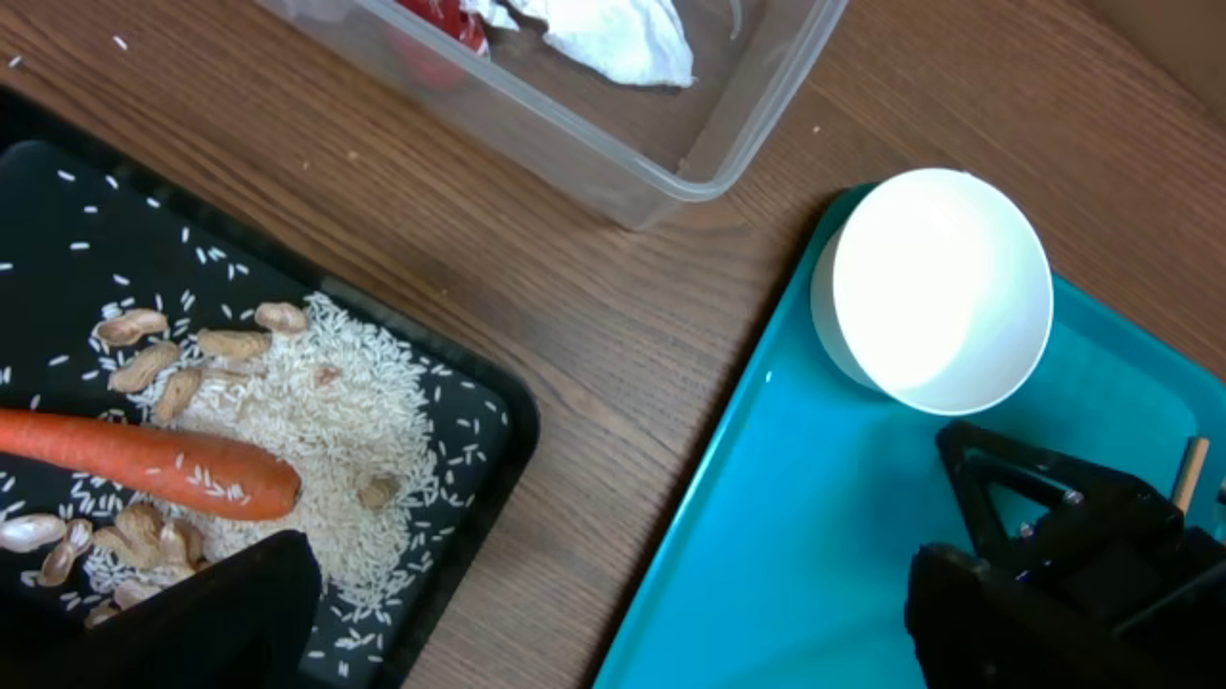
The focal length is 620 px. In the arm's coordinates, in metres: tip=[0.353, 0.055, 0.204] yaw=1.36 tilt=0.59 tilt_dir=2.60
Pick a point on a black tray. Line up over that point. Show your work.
Black tray: at (58, 286)
Spot straight below the gripper: (520, 456)
Gap right in the picture ≈ -0.201 m
Gap up in the picture ≈ 0.073 m
Picture right, in the arm's axes = (cos(yaw), sin(yaw)) = (cos(1.36), sin(1.36)) = (0.209, 0.978)
Picture up, in the arm's axes = (-sin(yaw), cos(yaw)) = (-0.978, 0.209)
Move = gap right * picture right + gap up * picture up = -0.201 * (0.209, 0.978) + 0.073 * (-0.978, 0.209) = (-0.113, -0.181) m
Goal = tip + move = (0.353, 0.055) + (-0.113, -0.181) = (0.240, -0.126) m
Length of the move = sqrt((-0.113)^2 + (-0.181)^2) = 0.213 m
Lined up to begin with (within 0.02 m)? 0.213 >= 0.02, so no
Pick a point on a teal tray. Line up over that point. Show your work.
Teal tray: at (818, 498)
Spot straight below the gripper: (520, 456)
Gap right in the picture ≈ 0.157 m
Gap up in the picture ≈ -0.024 m
Picture right, in the arm's axes = (cos(yaw), sin(yaw)) = (cos(1.36), sin(1.36)) = (0.209, 0.978)
Picture up, in the arm's axes = (-sin(yaw), cos(yaw)) = (-0.978, 0.209)
Move = gap right * picture right + gap up * picture up = 0.157 * (0.209, 0.978) + (-0.024) * (-0.978, 0.209) = (0.056, 0.149) m
Goal = tip + move = (0.353, 0.055) + (0.056, 0.149) = (0.409, 0.204) m
Length of the move = sqrt(0.056^2 + 0.149^2) = 0.159 m
Lined up to begin with (within 0.02 m)? 0.159 >= 0.02, so no
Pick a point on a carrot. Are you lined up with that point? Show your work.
Carrot: at (129, 456)
Spot straight below the gripper: (520, 456)
Gap right in the picture ≈ -0.159 m
Gap up in the picture ≈ 0.001 m
Picture right, in the arm's axes = (cos(yaw), sin(yaw)) = (cos(1.36), sin(1.36)) = (0.209, 0.978)
Picture up, in the arm's axes = (-sin(yaw), cos(yaw)) = (-0.978, 0.209)
Move = gap right * picture right + gap up * picture up = -0.159 * (0.209, 0.978) + 0.001 * (-0.978, 0.209) = (-0.034, -0.155) m
Goal = tip + move = (0.353, 0.055) + (-0.034, -0.155) = (0.319, -0.100) m
Length of the move = sqrt((-0.034)^2 + (-0.155)^2) = 0.159 m
Lined up (within 0.02 m)? 0.159 >= 0.02, so no
